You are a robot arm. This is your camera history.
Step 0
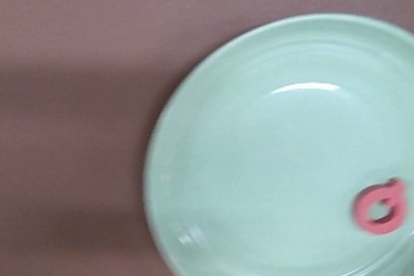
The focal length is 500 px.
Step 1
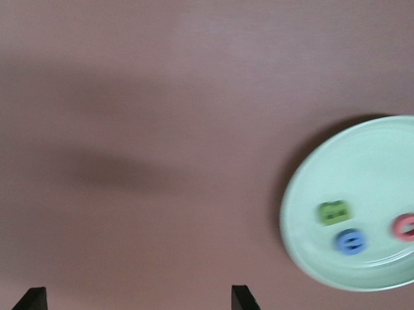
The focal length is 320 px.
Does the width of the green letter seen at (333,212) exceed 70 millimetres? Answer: No.
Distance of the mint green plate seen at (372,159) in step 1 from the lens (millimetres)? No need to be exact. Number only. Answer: 334
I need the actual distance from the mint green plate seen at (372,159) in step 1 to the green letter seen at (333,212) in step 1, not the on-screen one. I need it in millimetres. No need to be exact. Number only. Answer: 69
